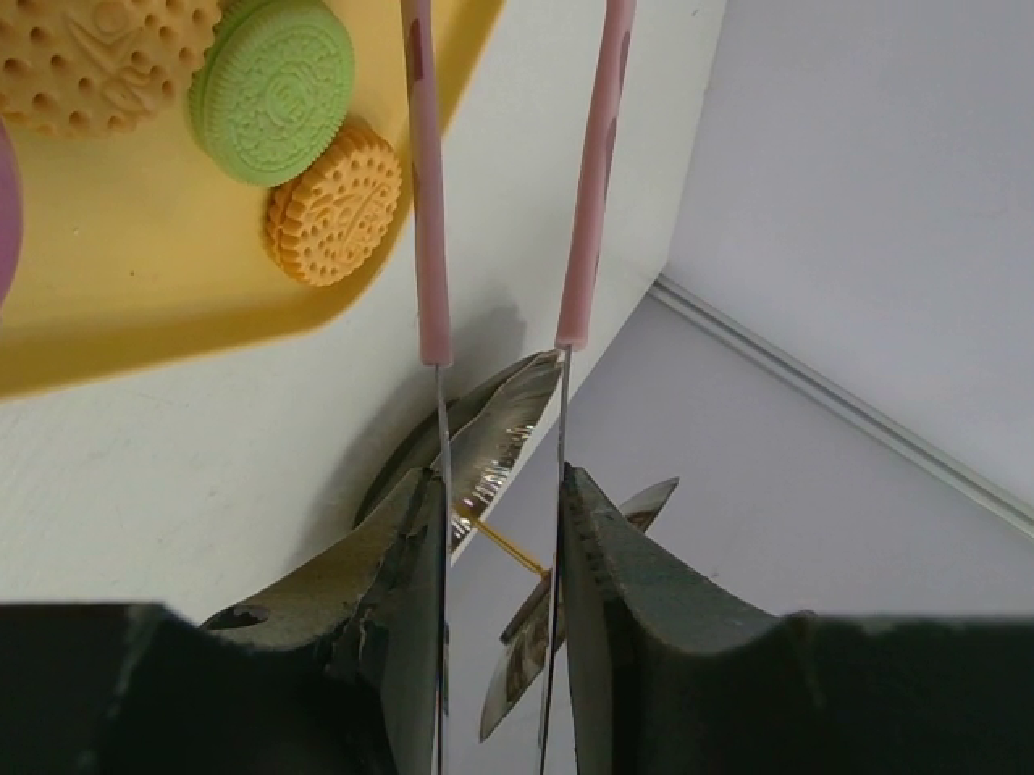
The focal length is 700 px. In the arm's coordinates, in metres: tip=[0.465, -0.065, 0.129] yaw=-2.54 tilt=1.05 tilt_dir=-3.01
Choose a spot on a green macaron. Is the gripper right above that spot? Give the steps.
Green macaron: pixel (270, 92)
Spot straight below the gripper: (151, 254)
Gap right in the picture ≈ 0.042 m
Gap up in the picture ≈ 0.019 m
Picture right, in the arm's axes = (cos(yaw), sin(yaw)) = (cos(-2.54), sin(-2.54)) = (-0.824, -0.566)
Picture up, in the arm's axes = (-sin(yaw), cos(yaw)) = (0.566, -0.824)
Move = gap right × picture right + gap up × picture up = 0.042 × (-0.824, -0.566) + 0.019 × (0.566, -0.824) = (-0.024, -0.039) m
Target = tip + move = (0.465, -0.065) + (-0.024, -0.039) = (0.441, -0.104) m
Length of the move = √((-0.024)² + (-0.039)²) = 0.046 m
Lined up (within 0.02 m)? 0.046 ≥ 0.02, so no
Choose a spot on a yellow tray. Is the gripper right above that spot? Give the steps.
Yellow tray: pixel (151, 286)
Spot straight below the gripper: (151, 254)
Gap right in the picture ≈ -0.006 m
Gap up in the picture ≈ -0.007 m
Picture right, in the arm's axes = (cos(yaw), sin(yaw)) = (cos(-2.54), sin(-2.54)) = (-0.824, -0.566)
Picture up, in the arm's axes = (-sin(yaw), cos(yaw)) = (0.566, -0.824)
Move = gap right × picture right + gap up × picture up = -0.006 × (-0.824, -0.566) + (-0.007) × (0.566, -0.824) = (0.001, 0.009) m
Target = tip + move = (0.465, -0.065) + (0.001, 0.009) = (0.466, -0.056) m
Length of the move = √(0.001² + 0.009²) = 0.009 m
Lined up (within 0.02 m)? 0.009 < 0.02, so yes
